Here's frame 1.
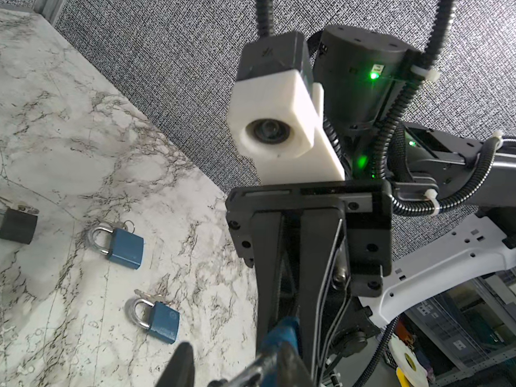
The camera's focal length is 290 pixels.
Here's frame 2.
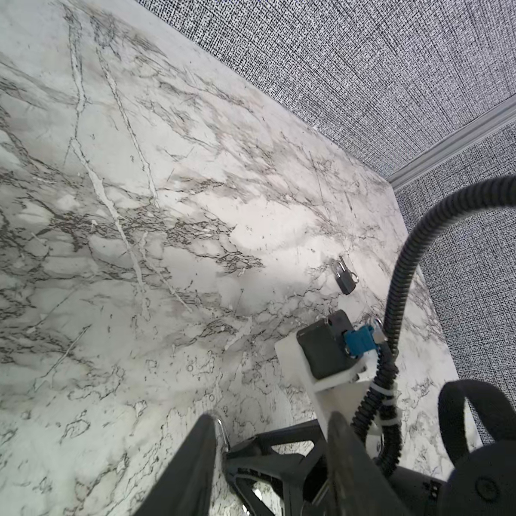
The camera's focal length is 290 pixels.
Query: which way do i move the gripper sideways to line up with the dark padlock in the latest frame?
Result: right
